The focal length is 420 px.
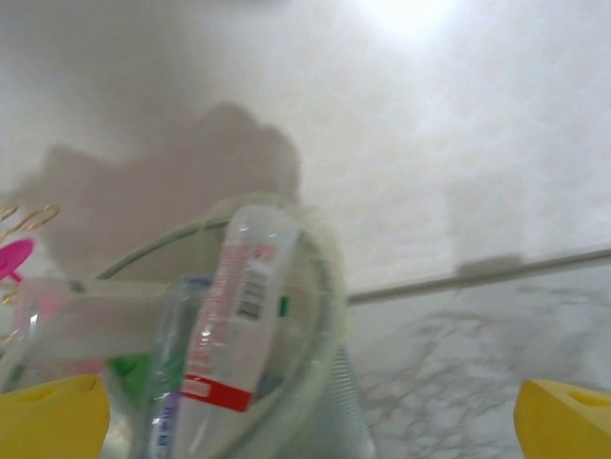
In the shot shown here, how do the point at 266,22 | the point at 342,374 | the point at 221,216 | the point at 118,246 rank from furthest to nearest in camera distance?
the point at 118,246 → the point at 266,22 → the point at 221,216 → the point at 342,374

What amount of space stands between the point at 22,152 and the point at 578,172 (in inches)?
28.58

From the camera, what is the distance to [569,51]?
1.442 feet

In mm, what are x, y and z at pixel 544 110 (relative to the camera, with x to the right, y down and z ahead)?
(277, -138, 478)

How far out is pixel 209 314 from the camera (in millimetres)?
279

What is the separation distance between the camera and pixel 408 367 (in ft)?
1.747

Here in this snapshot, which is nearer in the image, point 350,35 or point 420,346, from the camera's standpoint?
point 350,35

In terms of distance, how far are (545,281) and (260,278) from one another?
46.5 cm

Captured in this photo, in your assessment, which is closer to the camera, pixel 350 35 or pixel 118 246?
pixel 350 35

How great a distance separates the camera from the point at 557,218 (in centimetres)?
56.3

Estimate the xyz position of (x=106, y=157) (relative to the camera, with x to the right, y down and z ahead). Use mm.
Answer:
(-263, -95, 549)

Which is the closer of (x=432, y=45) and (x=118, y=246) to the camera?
(x=432, y=45)

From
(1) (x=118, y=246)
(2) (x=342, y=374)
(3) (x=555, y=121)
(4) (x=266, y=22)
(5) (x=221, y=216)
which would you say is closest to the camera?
(2) (x=342, y=374)

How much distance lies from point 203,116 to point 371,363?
0.387 meters

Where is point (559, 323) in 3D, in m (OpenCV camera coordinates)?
(0.323, 0.119, 0.515)

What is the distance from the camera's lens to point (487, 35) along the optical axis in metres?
0.435

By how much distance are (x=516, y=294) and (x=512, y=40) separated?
329mm

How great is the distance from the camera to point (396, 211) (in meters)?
0.573

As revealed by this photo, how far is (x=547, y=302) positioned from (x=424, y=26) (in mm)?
385

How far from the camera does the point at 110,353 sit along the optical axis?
348 millimetres

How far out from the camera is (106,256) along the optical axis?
0.658 m

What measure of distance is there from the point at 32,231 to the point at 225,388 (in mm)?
538

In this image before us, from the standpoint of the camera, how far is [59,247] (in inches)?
25.74
